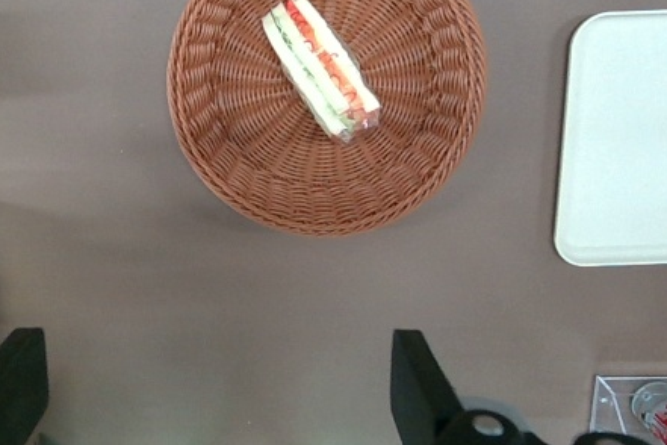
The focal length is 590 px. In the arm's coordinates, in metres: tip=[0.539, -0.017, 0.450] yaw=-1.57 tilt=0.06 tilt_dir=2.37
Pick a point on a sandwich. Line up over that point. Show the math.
Sandwich: at (322, 68)
Going straight down, the gripper lands at: (272, 110)
Gap right in the picture ≈ 0.046 m
Gap up in the picture ≈ 0.048 m
Picture right, in the arm's axes = (cos(yaw), sin(yaw)) = (cos(-1.57), sin(-1.57)) = (0.001, -1.000)
Picture up, in the arm's axes = (-sin(yaw), cos(yaw)) = (1.000, 0.001)
Move = gap right × picture right + gap up × picture up = 0.046 × (0.001, -1.000) + 0.048 × (1.000, 0.001) = (0.048, -0.046) m
Goal = tip + move = (0.539, -0.017) + (0.048, -0.046) = (0.587, -0.063) m
Distance to move = √(0.048² + (-0.046)²) = 0.066 m
Lined up before moving (within 0.02 m)? 0.066 ≥ 0.02, so no
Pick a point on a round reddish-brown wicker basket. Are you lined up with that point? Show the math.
Round reddish-brown wicker basket: at (220, 132)
Going straight down, the gripper lands at: (272, 110)
Gap right in the picture ≈ -0.052 m
Gap up in the picture ≈ -0.022 m
Picture right, in the arm's axes = (cos(yaw), sin(yaw)) = (cos(-1.57), sin(-1.57)) = (0.001, -1.000)
Picture up, in the arm's axes = (-sin(yaw), cos(yaw)) = (1.000, 0.001)
Move = gap right × picture right + gap up × picture up = -0.052 × (0.001, -1.000) + (-0.022) × (1.000, 0.001) = (-0.022, 0.052) m
Goal = tip + move = (0.539, -0.017) + (-0.022, 0.052) = (0.517, 0.035) m
Distance to move = √((-0.022)² + 0.052²) = 0.056 m
Lined up (within 0.02 m)? 0.056 ≥ 0.02, so no
